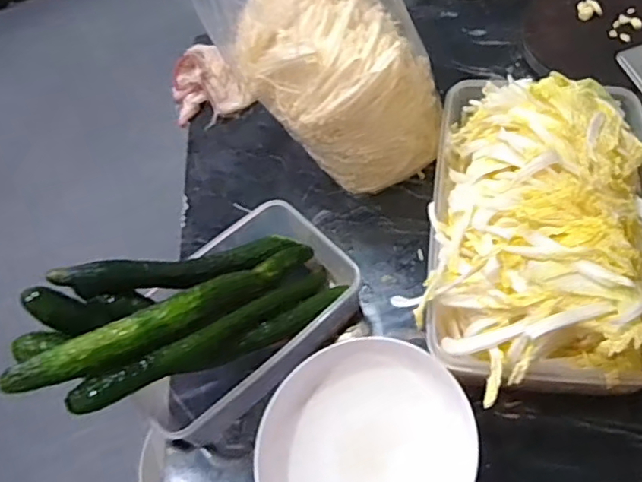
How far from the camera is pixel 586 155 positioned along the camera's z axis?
560 millimetres

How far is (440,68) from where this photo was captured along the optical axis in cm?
83.5

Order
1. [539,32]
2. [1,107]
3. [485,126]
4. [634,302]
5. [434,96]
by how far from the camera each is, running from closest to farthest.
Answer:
[634,302] → [485,126] → [434,96] → [539,32] → [1,107]

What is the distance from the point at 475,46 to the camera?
873mm

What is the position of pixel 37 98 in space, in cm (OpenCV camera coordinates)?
(-94.7, -50.5, 218.7)

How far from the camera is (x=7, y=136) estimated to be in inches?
81.98

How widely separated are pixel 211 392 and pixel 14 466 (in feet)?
3.477

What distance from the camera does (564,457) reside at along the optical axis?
0.586 m

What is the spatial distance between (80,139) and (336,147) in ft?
5.687

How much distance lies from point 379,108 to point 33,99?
6.168 feet

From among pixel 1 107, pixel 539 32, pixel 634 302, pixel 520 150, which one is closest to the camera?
pixel 634 302

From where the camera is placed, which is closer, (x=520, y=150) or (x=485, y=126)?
(x=520, y=150)

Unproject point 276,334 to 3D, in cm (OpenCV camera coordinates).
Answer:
(-3.9, 9.2, 62.7)

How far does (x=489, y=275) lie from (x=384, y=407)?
185 mm

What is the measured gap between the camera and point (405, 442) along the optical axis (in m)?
0.606

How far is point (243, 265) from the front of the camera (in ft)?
2.226

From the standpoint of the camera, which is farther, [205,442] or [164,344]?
[205,442]

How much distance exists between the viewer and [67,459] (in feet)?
4.955

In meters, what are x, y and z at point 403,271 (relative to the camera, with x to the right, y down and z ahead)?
(0.105, 0.035, 0.714)

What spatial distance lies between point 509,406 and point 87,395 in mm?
397

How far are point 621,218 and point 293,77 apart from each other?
0.386 m

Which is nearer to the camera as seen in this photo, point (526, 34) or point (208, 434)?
point (208, 434)

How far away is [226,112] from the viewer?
86.0 cm
